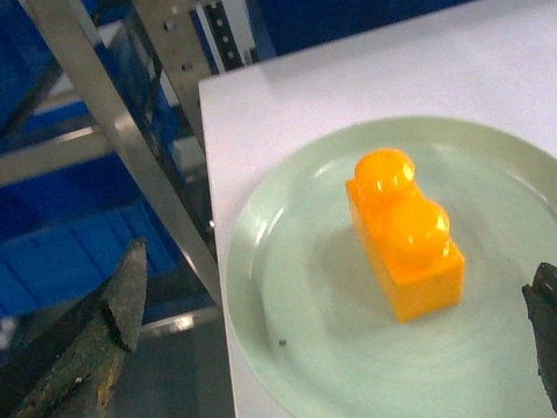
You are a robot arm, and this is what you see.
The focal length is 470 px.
1. Compared with the spot now at the image centre, does the green plate near (x=444, y=380) slip out of the picture earlier or later when the camera turns right?
later
2. Would the orange-yellow block near (x=417, y=264) have to move rightward in the picture to reach its centre?
no
